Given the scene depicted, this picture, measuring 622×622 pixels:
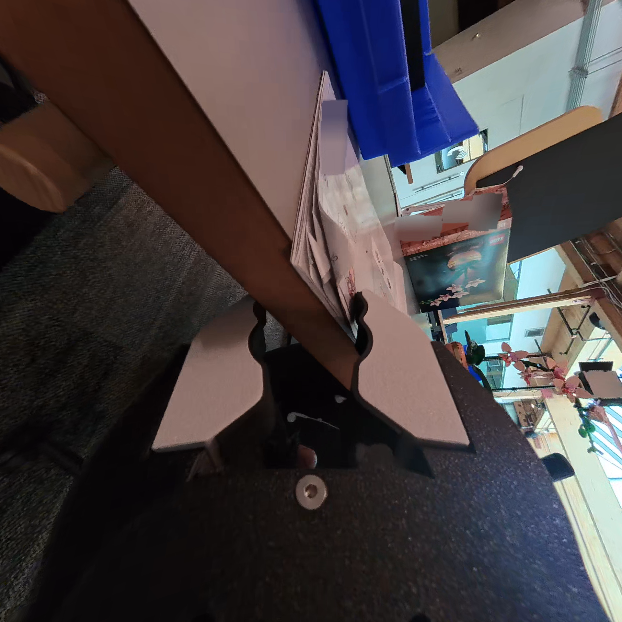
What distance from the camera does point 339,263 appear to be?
0.114m

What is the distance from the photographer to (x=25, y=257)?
0.591 m

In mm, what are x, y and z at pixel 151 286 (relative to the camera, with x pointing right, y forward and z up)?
(-513, 839, 78)

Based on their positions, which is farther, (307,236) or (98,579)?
(307,236)

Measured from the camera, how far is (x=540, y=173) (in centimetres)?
53.5

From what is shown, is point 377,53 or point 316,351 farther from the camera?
point 377,53

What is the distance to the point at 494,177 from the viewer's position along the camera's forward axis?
532 millimetres

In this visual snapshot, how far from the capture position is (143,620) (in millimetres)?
37

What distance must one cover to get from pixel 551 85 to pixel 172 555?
19.030 feet

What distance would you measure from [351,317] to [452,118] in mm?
266

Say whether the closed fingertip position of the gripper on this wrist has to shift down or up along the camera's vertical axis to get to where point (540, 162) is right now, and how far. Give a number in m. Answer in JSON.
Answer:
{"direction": "up", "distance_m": 0.287}

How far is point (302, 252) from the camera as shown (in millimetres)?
93

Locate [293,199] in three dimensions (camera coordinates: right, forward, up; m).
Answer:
(-0.006, 0.097, 0.041)

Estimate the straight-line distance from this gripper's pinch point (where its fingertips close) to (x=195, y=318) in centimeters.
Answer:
92.4

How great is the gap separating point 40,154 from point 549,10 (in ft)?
20.410

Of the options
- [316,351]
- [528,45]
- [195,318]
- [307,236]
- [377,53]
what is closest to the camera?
[307,236]

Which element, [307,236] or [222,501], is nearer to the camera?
[222,501]

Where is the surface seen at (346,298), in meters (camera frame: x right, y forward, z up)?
(0.016, 0.118, 0.005)

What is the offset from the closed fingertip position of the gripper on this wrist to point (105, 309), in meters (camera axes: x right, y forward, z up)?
(-0.561, 0.567, -0.004)

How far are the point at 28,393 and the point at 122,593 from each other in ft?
2.595

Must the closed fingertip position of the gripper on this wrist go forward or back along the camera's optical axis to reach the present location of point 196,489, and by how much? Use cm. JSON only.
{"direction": "back", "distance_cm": 9.4}

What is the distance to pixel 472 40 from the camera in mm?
4127

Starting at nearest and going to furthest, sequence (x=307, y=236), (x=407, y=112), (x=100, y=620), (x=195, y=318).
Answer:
(x=100, y=620) → (x=307, y=236) → (x=407, y=112) → (x=195, y=318)

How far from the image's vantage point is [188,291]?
3.144 feet

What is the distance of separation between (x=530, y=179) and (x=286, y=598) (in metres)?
0.752

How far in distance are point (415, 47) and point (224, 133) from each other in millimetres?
361

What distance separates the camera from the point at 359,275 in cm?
14.7
